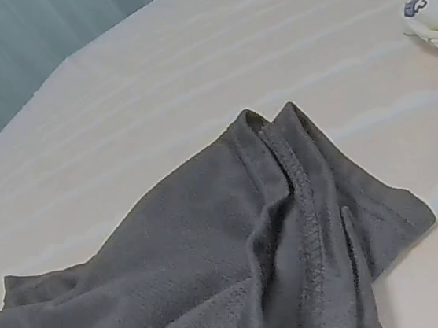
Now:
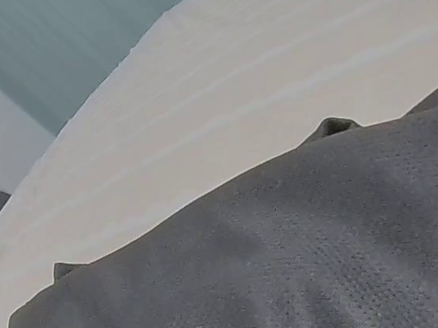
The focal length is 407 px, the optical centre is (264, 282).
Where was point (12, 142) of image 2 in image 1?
out of view
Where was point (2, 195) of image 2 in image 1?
out of view
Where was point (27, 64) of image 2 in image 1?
out of view
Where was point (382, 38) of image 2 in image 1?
[282, 84]
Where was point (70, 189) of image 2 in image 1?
out of view
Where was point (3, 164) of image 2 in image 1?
out of view
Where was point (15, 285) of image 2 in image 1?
out of view
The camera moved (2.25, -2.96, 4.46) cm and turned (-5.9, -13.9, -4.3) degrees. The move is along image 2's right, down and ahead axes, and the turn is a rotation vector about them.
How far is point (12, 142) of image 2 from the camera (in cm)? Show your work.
Match in image 1: out of view, so can't triangulate
Depth by eye ≈ 201.3 cm
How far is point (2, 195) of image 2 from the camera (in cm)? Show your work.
Match in image 1: out of view, so can't triangulate
Depth by eye ≈ 196.5 cm
